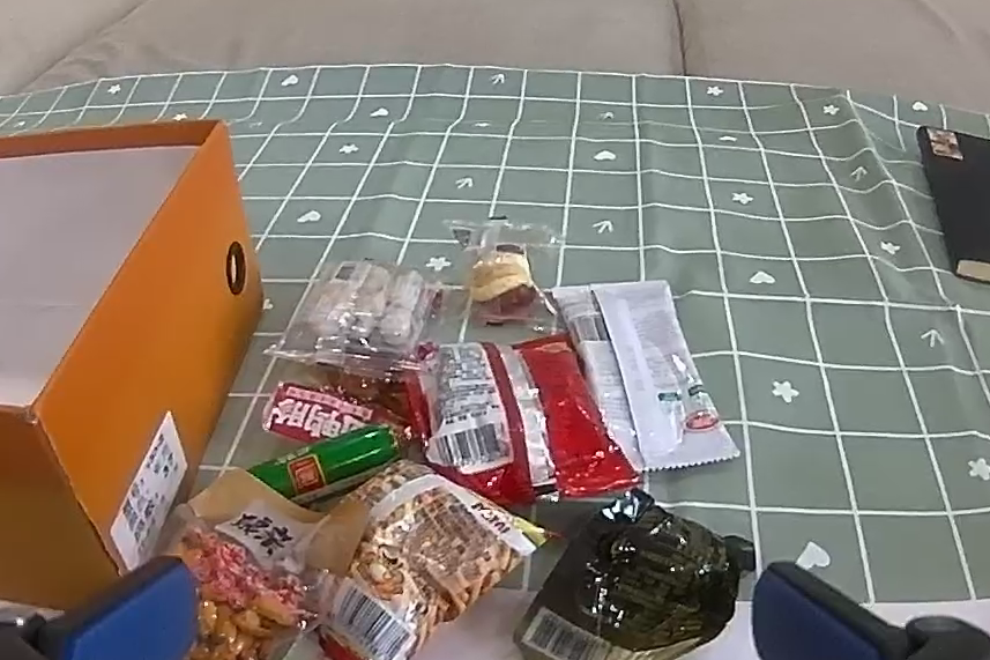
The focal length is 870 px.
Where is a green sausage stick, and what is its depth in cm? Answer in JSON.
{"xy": [329, 465], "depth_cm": 36.1}
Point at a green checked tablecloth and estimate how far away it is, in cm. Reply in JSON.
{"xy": [838, 277], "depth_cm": 48.5}
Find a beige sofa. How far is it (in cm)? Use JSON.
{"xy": [607, 23], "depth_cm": 82.9}
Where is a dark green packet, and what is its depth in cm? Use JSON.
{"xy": [635, 601], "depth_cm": 30.5}
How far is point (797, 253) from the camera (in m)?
0.509
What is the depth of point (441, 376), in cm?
39.5
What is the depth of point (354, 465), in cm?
36.4
